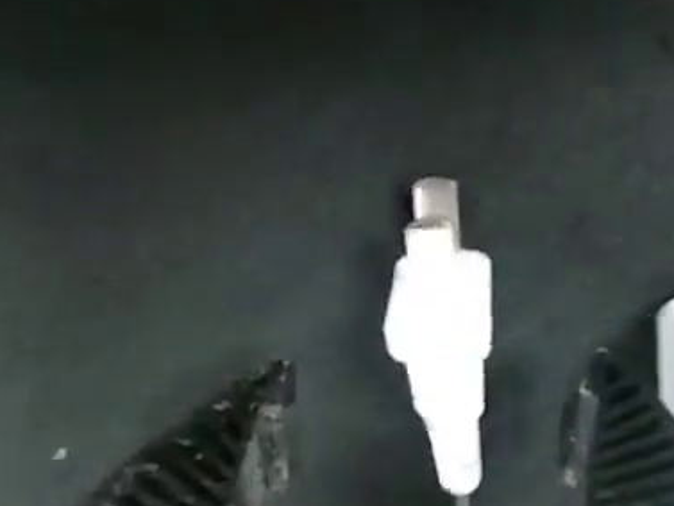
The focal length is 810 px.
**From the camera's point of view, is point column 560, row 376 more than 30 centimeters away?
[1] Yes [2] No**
[2] No

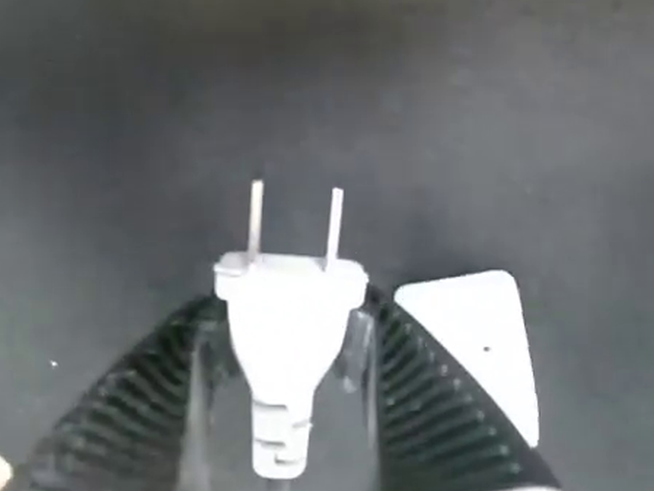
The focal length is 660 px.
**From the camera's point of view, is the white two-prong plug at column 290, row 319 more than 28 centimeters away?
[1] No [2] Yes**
[1] No

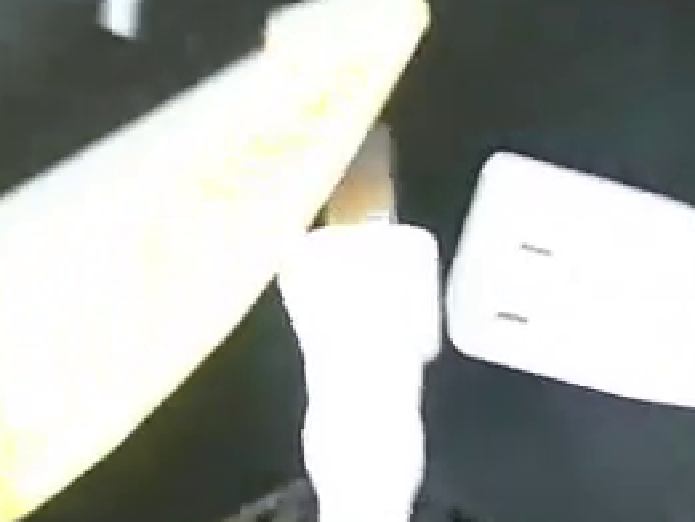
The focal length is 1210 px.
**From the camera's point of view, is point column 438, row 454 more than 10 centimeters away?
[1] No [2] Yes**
[2] Yes

